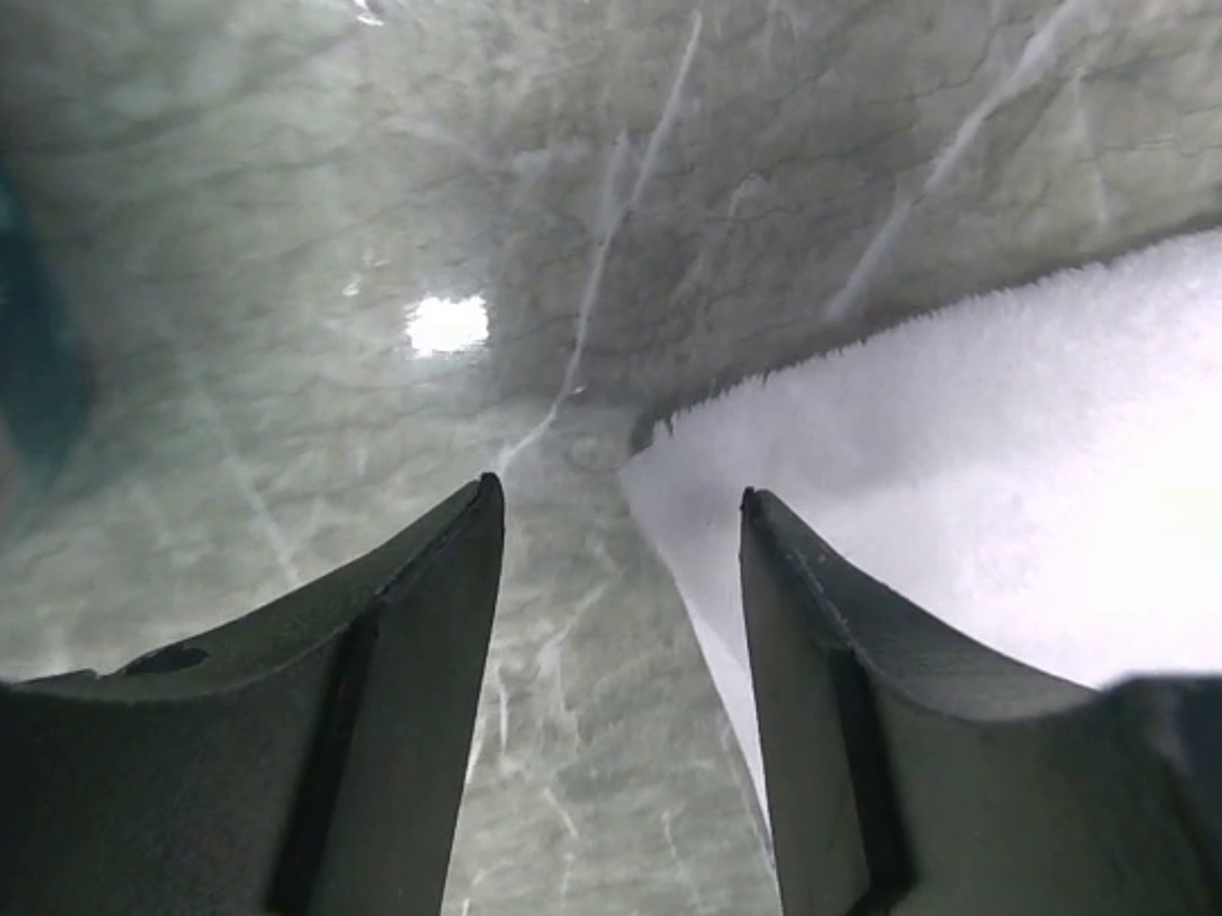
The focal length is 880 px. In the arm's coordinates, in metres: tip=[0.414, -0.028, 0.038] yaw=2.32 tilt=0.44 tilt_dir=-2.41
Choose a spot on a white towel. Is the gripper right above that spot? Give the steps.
White towel: pixel (1110, 464)
Going straight down, the gripper lands at: (624, 430)
Gap right in the picture ≈ 0.099 m
Gap up in the picture ≈ -0.006 m
Picture right, in the arm's axes = (cos(yaw), sin(yaw)) = (cos(2.32), sin(2.32)) = (-0.681, 0.732)
Picture up, in the arm's axes = (-sin(yaw), cos(yaw)) = (-0.732, -0.681)
Move = gap right * picture right + gap up * picture up = 0.099 * (-0.681, 0.732) + (-0.006) * (-0.732, -0.681) = (-0.063, 0.077) m
Goal = tip + move = (0.414, -0.028) + (-0.063, 0.077) = (0.351, 0.049) m
Length of the move = sqrt((-0.063)^2 + 0.077^2) = 0.099 m
Lined up (within 0.02 m)? 0.099 >= 0.02, so no
